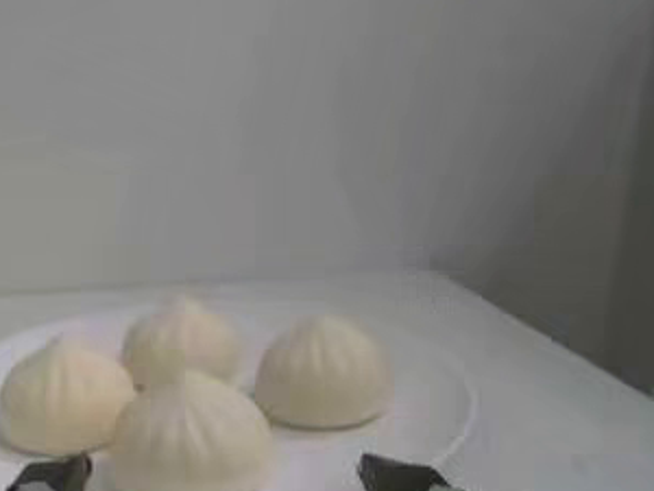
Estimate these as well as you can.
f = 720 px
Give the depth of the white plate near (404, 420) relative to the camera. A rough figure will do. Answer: 0.39 m
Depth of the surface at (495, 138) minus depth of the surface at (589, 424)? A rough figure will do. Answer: 0.36 m
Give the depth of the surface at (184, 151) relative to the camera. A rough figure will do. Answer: 0.71 m
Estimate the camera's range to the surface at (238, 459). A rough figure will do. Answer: 0.31 m
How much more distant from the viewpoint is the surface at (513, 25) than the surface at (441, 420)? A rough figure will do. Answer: 0.38 m
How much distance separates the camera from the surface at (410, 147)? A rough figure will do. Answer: 0.76 m
